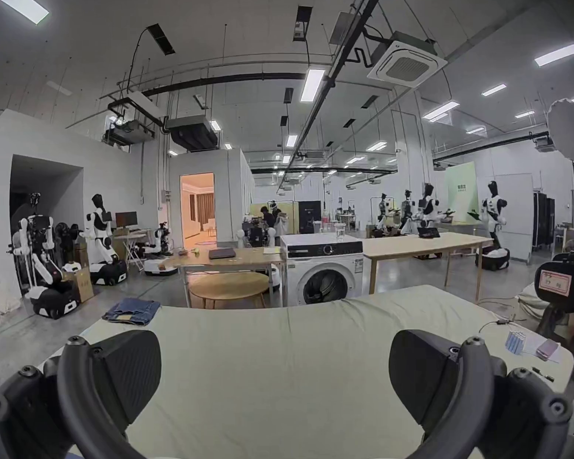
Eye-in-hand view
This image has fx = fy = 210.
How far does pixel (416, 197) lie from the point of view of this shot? 19.1 feet
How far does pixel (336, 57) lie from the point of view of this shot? 9.9 feet
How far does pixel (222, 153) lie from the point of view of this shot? 19.7 feet
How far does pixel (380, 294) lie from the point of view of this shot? 3.7 feet
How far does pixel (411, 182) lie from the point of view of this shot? 19.2 feet
